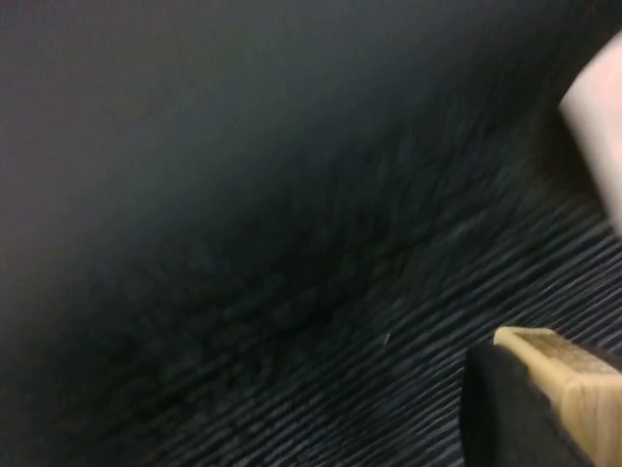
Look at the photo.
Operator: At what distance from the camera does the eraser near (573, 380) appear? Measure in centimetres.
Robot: 9.8
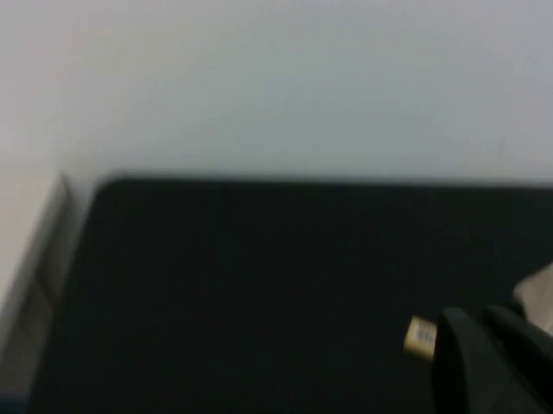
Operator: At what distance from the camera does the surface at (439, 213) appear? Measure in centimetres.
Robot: 58.4
